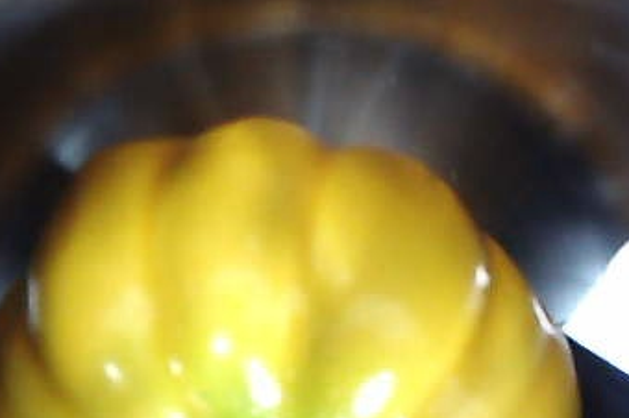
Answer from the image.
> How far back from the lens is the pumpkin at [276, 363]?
0.079 meters.
